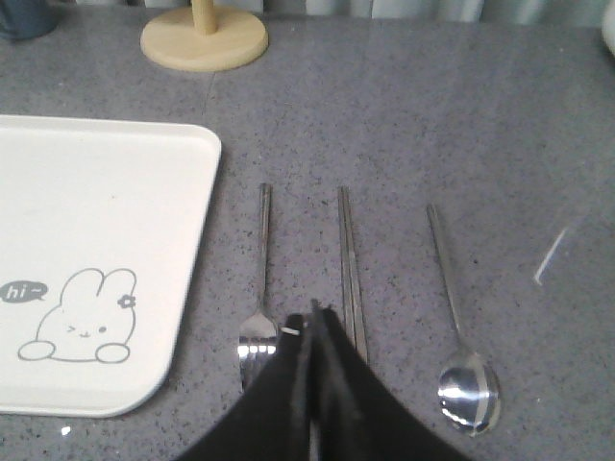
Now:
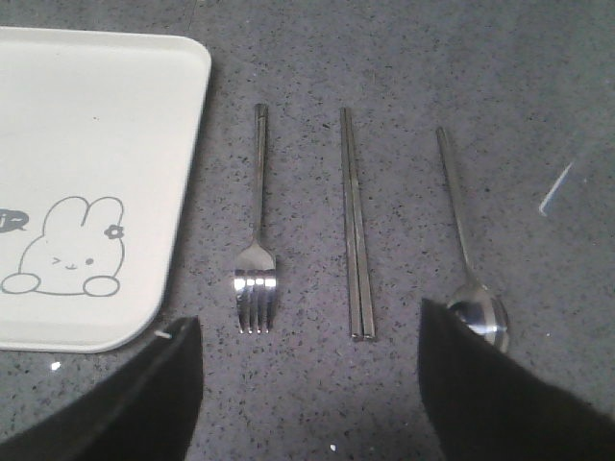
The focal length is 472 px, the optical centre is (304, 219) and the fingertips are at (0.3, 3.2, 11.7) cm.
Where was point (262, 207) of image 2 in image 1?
[265, 277]
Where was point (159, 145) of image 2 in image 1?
[172, 221]
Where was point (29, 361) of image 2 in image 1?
[41, 426]
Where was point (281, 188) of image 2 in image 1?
[283, 260]
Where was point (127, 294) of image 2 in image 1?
[136, 360]
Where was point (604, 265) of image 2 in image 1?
[589, 333]
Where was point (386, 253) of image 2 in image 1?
[382, 320]
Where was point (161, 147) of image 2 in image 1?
[173, 223]
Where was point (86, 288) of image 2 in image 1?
[98, 355]
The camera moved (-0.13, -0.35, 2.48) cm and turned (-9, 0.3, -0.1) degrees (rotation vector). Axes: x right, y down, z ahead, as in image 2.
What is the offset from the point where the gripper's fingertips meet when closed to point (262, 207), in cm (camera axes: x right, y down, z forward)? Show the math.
Match in image 1: (265, 277)
Lens distortion: small
Corrected for the turn = (265, 277) rotated by (9, -0.3, 0.1) degrees = (263, 203)
Parallax in y = 203 - 207 = -4 px, too small to triangulate
Depth ~ 31.6 cm
Right of the camera = (x - centre x) * depth / focal length = (262 - 304) * 31.6 / 472 = -2.8 cm
Down from the camera = (y - centre y) * depth / focal length = (207 - 219) * 31.6 / 472 = -0.8 cm
Offset = (right, down, depth) - fingertips = (-2.8, -0.8, 31.6) - (0.3, 3.2, 11.7) = (-3.1, -4.0, 19.9) cm
Would the fingertips close on that exact spot? no
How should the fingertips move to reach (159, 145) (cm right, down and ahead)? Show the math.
Match in image 1: (172, 221)
Lens distortion: small
Corrected for the turn = (172, 221) rotated by (9, -0.3, 0.1) degrees = (168, 146)
Parallax in x = 168 - 159 = 9 px, too small to triangulate
Depth ~ 34.0 cm
Right of the camera = (x - centre x) * depth / focal length = (159 - 304) * 34.0 / 472 = -10.4 cm
Down from the camera = (y - centre y) * depth / focal length = (145 - 219) * 34.0 / 472 = -5.3 cm
Offset = (right, down, depth) - fingertips = (-10.4, -5.3, 34.0) - (0.3, 3.2, 11.7) = (-10.7, -8.5, 22.3) cm
Would the fingertips close on that exact spot? no
